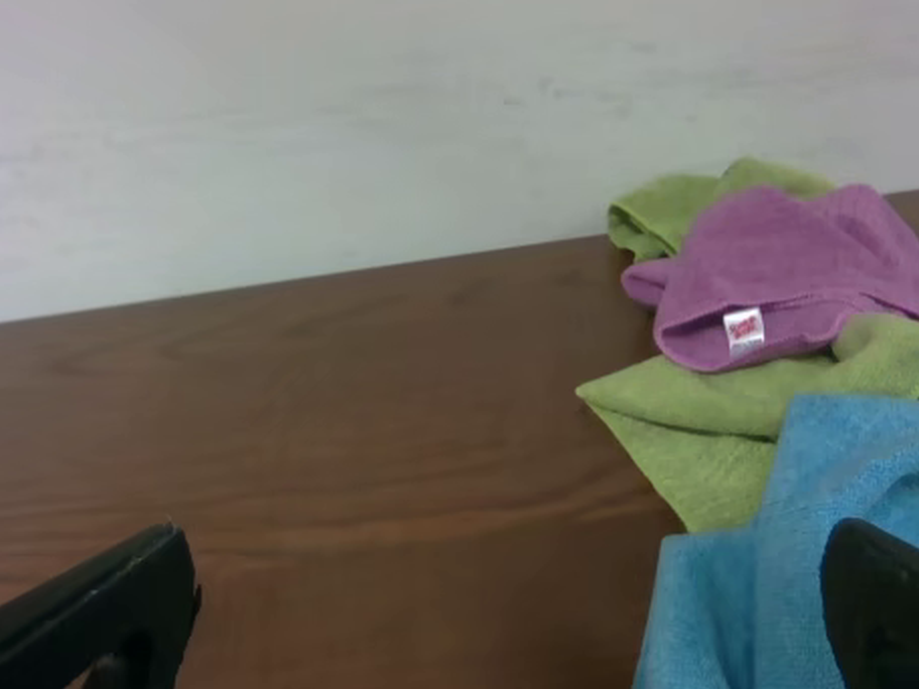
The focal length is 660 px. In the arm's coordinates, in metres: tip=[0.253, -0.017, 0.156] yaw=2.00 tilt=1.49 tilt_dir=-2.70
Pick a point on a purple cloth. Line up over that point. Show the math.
Purple cloth: pixel (819, 260)
Where the gripper would land: below the picture
Gap right in the picture ≈ 0.173 m
Gap up in the picture ≈ 0.292 m
Picture right, in the arm's axes = (cos(yaw), sin(yaw)) = (cos(2.00), sin(2.00)) = (-0.416, 0.909)
Picture up, in the arm's axes = (-sin(yaw), cos(yaw)) = (-0.909, -0.416)
Move = gap right × picture right + gap up × picture up = 0.173 × (-0.416, 0.909) + 0.292 × (-0.909, -0.416) = (-0.337, 0.036) m
Target = tip + move = (0.253, -0.017) + (-0.337, 0.036) = (-0.084, 0.019) m
Length of the move = √((-0.337)² + 0.036²) = 0.339 m
Lined up before moving (within 0.02 m)? 0.339 ≥ 0.02, so no
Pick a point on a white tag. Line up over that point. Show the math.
White tag: pixel (742, 321)
Where the gripper would land: below the picture
Gap right in the picture ≈ 0.115 m
Gap up in the picture ≈ 0.250 m
Picture right, in the arm's axes = (cos(yaw), sin(yaw)) = (cos(2.00), sin(2.00)) = (-0.416, 0.909)
Picture up, in the arm's axes = (-sin(yaw), cos(yaw)) = (-0.909, -0.416)
Move = gap right × picture right + gap up × picture up = 0.115 × (-0.416, 0.909) + 0.250 × (-0.909, -0.416) = (-0.275, 0.001) m
Target = tip + move = (0.253, -0.017) + (-0.275, 0.001) = (-0.022, -0.016) m
Length of the move = √((-0.275)² + 0.001²) = 0.275 m
Lined up before moving (within 0.02 m)? 0.275 ≥ 0.02, so no
